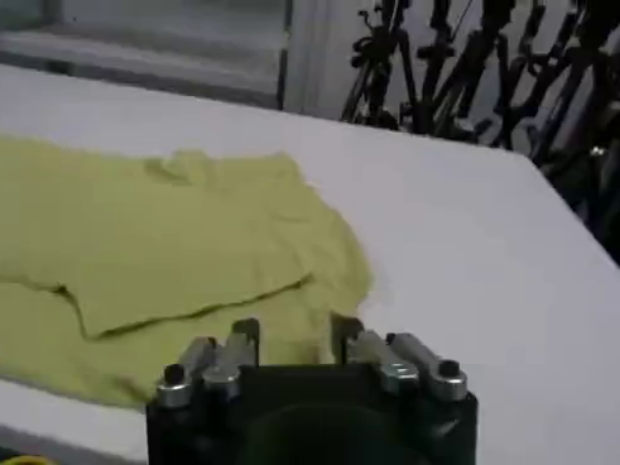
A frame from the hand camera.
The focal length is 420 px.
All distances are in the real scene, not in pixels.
how far is it pixel <600, 231> to pixel <294, 340>
Roughly is fine. -> 128 cm
How far does pixel <212, 20> sit from pixel <116, 61>? Roughly is fine. -> 43 cm
depth check: pixel <600, 231> vs pixel <331, 210>, which is farther -> pixel <600, 231>
Range to pixel <561, 60>? Roughly is fine. -> 122 cm
dist pixel <32, 314> to pixel <561, 60>? Roughly is fine. -> 141 cm
